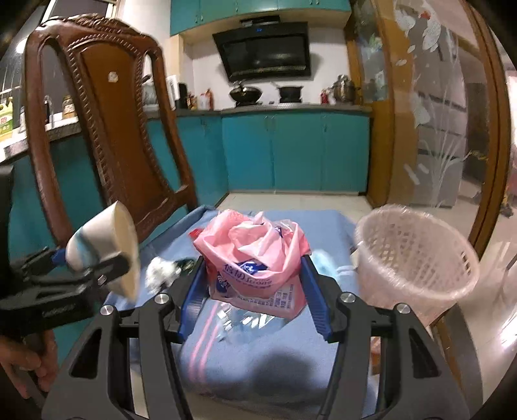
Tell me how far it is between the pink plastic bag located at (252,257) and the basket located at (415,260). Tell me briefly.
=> approx 48.9 cm
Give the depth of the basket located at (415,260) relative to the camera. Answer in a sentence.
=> It's 36.4 cm away.
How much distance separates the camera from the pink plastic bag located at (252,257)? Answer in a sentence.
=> That's 9.8 cm.
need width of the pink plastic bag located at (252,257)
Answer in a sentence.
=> I'd put it at 5.1 cm.
